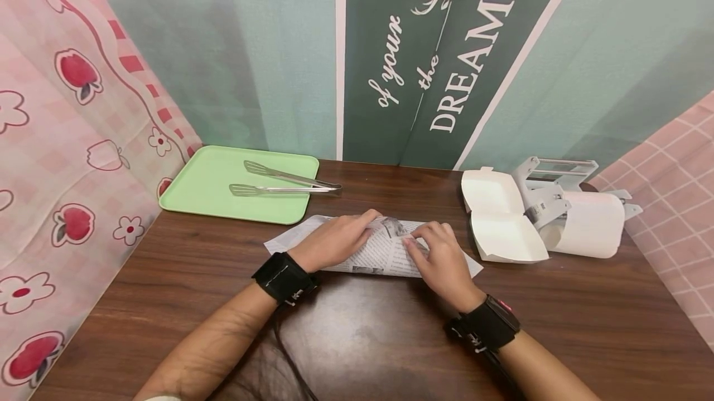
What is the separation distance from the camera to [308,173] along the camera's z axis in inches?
23.70

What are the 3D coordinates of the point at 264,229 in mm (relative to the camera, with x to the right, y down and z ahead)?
(-177, 66, 525)

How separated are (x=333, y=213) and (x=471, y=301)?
0.313 m

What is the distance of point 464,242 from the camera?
0.526 metres

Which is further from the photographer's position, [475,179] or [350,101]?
[475,179]

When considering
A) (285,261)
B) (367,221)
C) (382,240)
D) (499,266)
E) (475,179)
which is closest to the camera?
(285,261)

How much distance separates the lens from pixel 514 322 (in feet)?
1.101

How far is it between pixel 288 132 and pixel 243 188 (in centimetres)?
17.7

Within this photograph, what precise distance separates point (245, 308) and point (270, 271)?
6.0 centimetres

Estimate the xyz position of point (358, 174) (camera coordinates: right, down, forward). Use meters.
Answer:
(0.017, -0.072, 0.641)

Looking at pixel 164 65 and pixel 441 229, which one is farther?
pixel 164 65

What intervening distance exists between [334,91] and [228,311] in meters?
0.455

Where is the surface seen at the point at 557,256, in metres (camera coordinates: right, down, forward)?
(0.419, 0.124, 0.521)

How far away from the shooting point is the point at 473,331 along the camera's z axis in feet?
1.157

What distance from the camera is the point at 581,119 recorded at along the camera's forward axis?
0.514 meters

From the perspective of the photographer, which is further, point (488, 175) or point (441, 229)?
point (488, 175)

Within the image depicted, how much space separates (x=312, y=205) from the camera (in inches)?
22.34

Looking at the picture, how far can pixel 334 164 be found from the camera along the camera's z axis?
0.655 metres

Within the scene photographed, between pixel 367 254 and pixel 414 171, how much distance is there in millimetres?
332

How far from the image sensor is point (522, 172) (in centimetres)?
57.2

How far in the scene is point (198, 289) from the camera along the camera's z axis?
1.448ft

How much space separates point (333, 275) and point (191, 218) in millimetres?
327

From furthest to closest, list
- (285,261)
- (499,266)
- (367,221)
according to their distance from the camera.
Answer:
1. (499,266)
2. (367,221)
3. (285,261)
